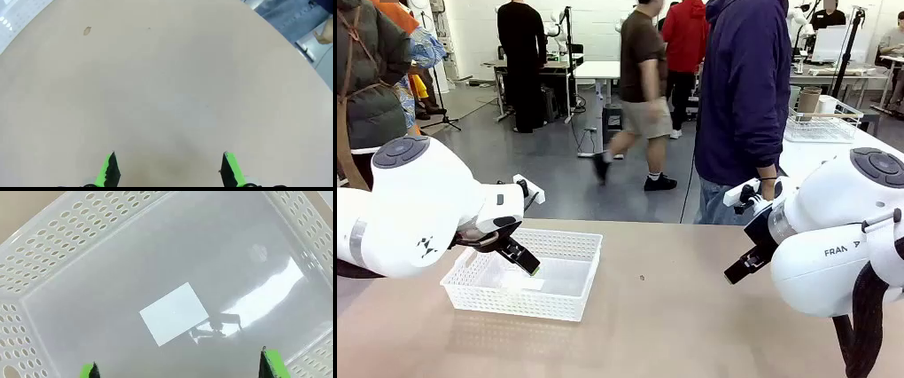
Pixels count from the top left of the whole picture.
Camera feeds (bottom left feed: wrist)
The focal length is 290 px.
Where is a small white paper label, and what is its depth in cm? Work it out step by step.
Location: (171, 312)
Edge pixels: (148, 329), (199, 299)
Size in pixels = sqrt((199 - 148)^2 + (329 - 299)^2) = 59 px
Physical size: about 5.0 cm
Depth = focal length * physical size / size in pixels = 290 * 5.0 / 59 = 24.6 cm
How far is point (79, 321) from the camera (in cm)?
25.0
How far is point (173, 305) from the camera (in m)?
0.245
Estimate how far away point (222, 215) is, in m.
0.251
